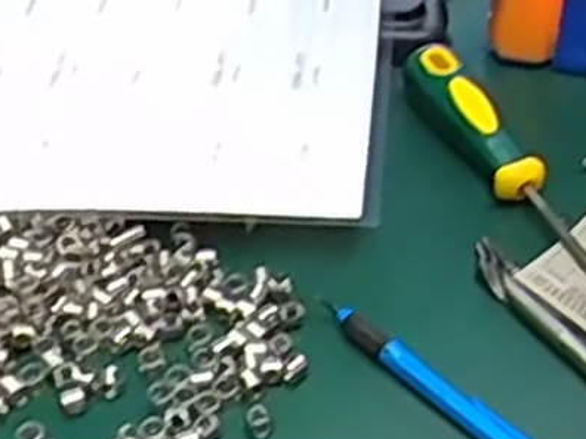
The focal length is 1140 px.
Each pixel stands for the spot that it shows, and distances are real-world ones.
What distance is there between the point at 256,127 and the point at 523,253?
0.142 metres

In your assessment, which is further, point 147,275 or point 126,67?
point 126,67

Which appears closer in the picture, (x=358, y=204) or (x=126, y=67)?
(x=358, y=204)

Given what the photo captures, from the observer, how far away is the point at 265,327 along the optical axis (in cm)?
48.1

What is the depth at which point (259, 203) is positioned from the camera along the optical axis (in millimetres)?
525

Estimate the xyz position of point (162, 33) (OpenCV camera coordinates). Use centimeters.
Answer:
(-7.0, -10.0, 62.1)

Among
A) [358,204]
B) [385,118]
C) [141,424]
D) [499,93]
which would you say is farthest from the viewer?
[499,93]

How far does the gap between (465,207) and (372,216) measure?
6.1 centimetres

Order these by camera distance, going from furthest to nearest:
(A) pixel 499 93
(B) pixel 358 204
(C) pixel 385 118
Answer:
(A) pixel 499 93
(C) pixel 385 118
(B) pixel 358 204

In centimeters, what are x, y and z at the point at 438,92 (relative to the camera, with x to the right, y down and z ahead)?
(7.4, -6.5, 57.7)

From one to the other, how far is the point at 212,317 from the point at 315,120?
0.117m

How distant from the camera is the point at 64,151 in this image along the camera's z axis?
559mm

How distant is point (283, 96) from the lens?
57.4 centimetres

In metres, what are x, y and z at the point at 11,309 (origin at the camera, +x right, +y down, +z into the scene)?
(-0.118, 0.038, 0.488)

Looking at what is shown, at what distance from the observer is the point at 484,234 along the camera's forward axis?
528 millimetres

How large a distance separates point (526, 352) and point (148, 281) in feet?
0.548

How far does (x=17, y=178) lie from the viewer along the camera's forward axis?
54.8cm

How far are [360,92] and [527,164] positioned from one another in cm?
9.1

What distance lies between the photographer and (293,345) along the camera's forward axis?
47.7cm

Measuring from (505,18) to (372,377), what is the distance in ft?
0.800

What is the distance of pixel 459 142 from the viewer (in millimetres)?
564

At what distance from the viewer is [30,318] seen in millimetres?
488

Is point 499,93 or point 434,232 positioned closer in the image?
point 434,232
